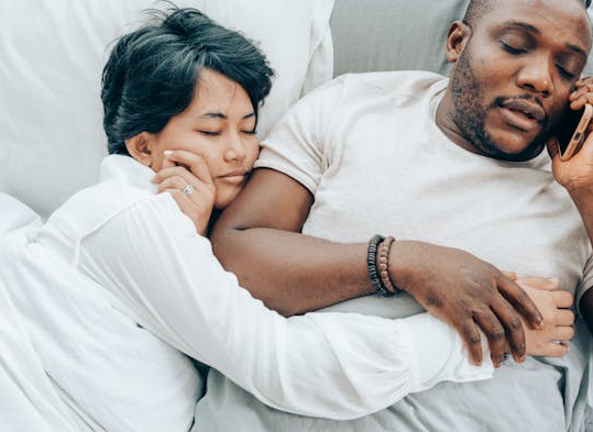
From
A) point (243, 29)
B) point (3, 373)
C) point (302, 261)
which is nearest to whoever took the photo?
point (3, 373)

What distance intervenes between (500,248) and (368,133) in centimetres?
35

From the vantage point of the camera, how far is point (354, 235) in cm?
128

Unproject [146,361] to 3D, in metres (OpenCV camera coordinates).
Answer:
(-0.24, 0.23, 1.08)

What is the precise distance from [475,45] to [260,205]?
0.54 metres

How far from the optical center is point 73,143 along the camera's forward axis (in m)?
1.45

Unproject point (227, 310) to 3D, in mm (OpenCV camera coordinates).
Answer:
(-107, 147, 1050)

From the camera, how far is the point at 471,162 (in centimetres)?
132

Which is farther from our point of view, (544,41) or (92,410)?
(544,41)

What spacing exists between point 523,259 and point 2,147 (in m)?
1.09

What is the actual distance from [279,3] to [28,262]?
29.5 inches

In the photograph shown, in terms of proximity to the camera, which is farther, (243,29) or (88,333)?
(243,29)

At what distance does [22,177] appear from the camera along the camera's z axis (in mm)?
1467

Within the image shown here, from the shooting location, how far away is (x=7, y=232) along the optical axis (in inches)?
49.0

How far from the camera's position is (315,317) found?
1103 mm

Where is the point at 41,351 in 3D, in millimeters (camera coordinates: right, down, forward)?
(-381, 203, 1027)

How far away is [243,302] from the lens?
1.08 metres

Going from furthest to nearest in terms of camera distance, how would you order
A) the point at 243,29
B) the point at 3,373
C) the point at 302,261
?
the point at 243,29, the point at 302,261, the point at 3,373

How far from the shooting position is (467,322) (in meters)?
1.07

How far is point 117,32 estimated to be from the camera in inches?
56.4

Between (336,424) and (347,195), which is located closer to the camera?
(336,424)

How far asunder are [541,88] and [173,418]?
0.88m

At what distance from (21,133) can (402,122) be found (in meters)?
0.80
